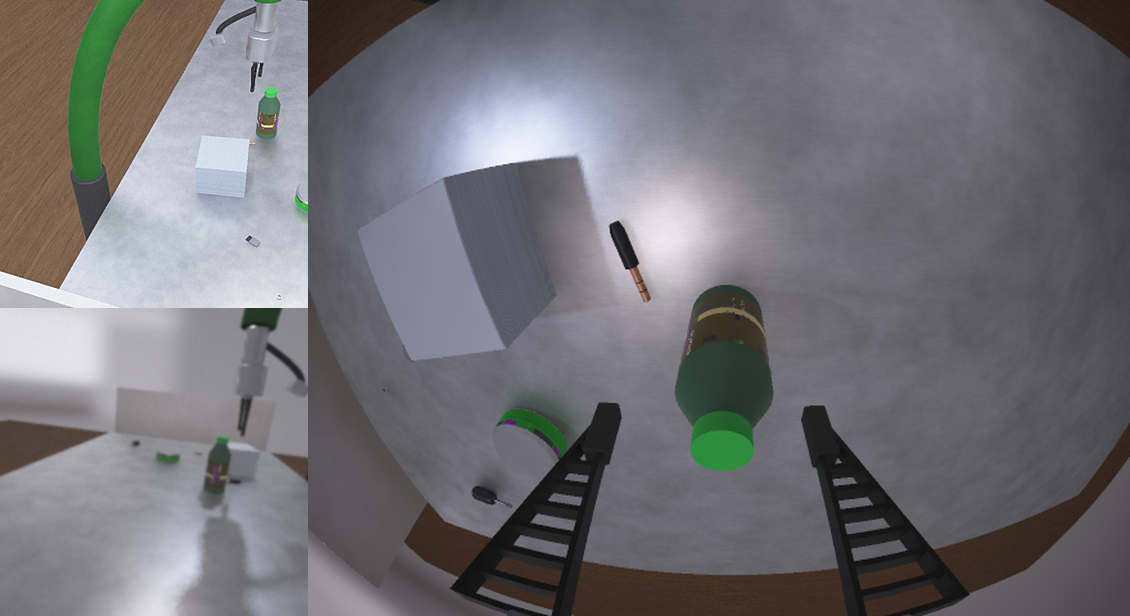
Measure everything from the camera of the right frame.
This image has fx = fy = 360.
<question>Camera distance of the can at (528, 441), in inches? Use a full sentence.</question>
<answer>The can at (528, 441) has a depth from the camera of 12.5 inches.</answer>
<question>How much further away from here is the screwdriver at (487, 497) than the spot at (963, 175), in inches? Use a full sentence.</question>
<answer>The additional distance from the camera to the screwdriver at (487, 497), beyond the spot at (963, 175), is 7.7 inches.</answer>
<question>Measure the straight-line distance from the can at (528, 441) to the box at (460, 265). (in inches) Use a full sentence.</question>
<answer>The vector from the can at (528, 441) to the box at (460, 265) has a length of 8.6 inches.</answer>
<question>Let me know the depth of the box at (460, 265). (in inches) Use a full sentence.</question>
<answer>The box at (460, 265) appears at a camera distance of 7.1 inches.</answer>
